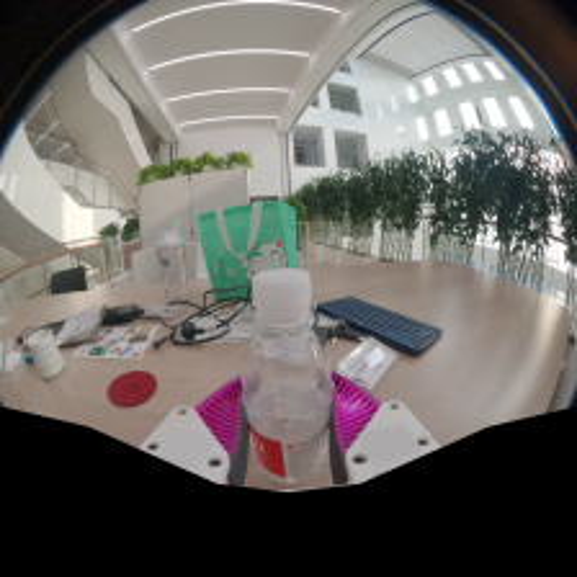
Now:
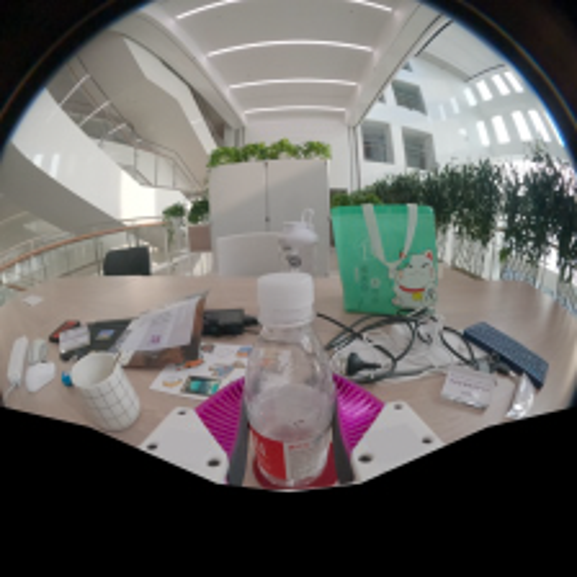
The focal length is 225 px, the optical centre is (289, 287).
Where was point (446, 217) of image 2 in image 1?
[371, 212]
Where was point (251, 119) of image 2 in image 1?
[185, 132]
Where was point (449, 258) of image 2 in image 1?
[377, 251]
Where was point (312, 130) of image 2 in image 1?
[244, 139]
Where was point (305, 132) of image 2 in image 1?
[236, 142]
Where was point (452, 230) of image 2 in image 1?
[377, 224]
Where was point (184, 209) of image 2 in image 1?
[117, 228]
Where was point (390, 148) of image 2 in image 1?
[322, 151]
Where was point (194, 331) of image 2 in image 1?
[99, 320]
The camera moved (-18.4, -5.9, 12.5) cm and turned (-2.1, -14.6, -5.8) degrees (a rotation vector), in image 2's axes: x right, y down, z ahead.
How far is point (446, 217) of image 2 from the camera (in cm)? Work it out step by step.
Match in image 1: (371, 212)
Lens distortion: too large to triangulate
Depth ≈ 240.8 cm
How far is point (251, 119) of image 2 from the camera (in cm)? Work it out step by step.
Match in image 1: (185, 132)
Lens distortion: too large to triangulate
Depth ≈ 589.4 cm
